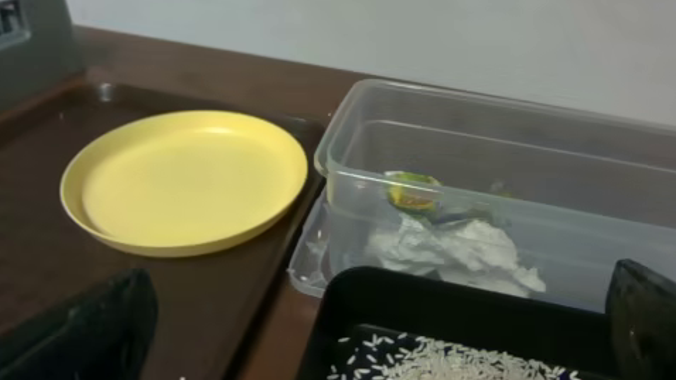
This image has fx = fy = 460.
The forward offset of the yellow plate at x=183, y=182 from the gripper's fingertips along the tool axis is 25.5 cm.
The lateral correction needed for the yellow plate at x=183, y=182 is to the left.
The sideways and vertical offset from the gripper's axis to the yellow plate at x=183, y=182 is 15.8 cm left and 12.1 cm down.
